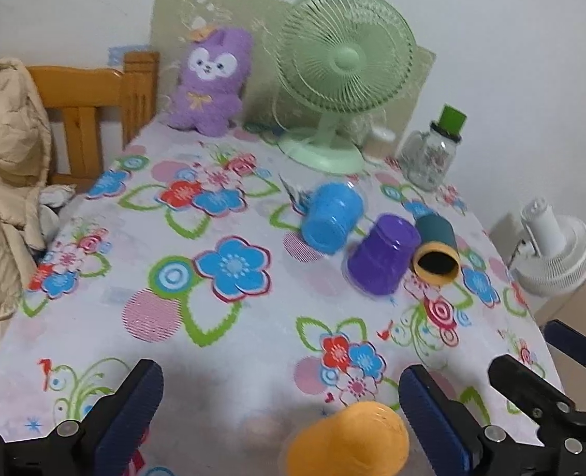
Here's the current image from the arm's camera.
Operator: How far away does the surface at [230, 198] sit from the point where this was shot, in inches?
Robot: It's roughly 17.0 in from the lens.
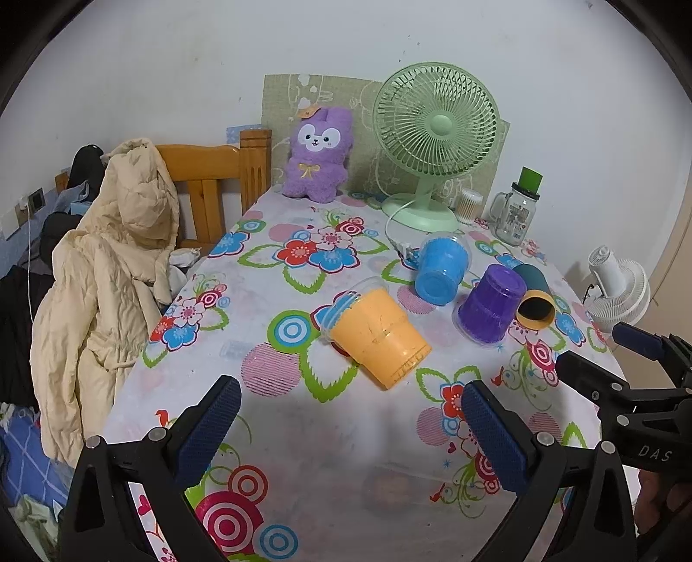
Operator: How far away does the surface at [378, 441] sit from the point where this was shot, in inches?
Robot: It's roughly 7.6 in from the lens.
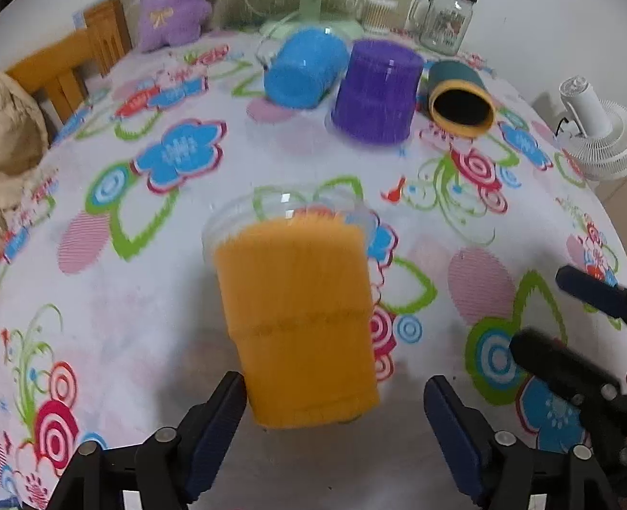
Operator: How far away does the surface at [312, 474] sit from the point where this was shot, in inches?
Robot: It's roughly 4.4 in from the lens.
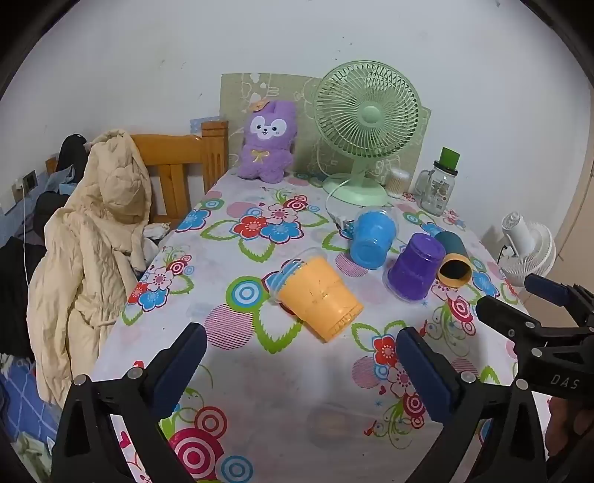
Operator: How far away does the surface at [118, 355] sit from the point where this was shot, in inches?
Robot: It's roughly 6.9 in from the lens.
